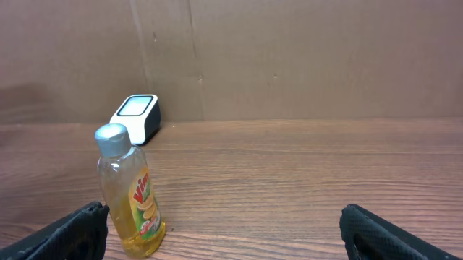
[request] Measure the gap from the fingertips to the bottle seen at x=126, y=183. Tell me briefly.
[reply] 189mm from the fingertips.
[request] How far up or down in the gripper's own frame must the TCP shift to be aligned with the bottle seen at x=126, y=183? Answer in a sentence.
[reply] It's 85mm down in the gripper's frame.
